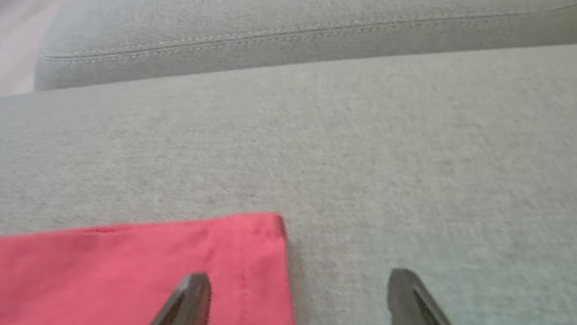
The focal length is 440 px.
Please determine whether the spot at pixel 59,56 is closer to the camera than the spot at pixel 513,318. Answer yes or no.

no

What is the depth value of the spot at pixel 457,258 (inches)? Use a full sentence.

The camera is separated from the spot at pixel 457,258 by 4.8 inches.

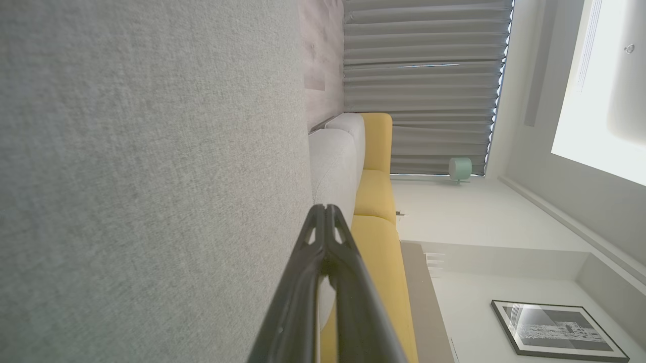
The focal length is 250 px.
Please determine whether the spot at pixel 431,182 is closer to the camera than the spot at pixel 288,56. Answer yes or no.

no

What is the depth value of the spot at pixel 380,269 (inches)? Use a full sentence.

The camera is separated from the spot at pixel 380,269 by 47.4 inches.

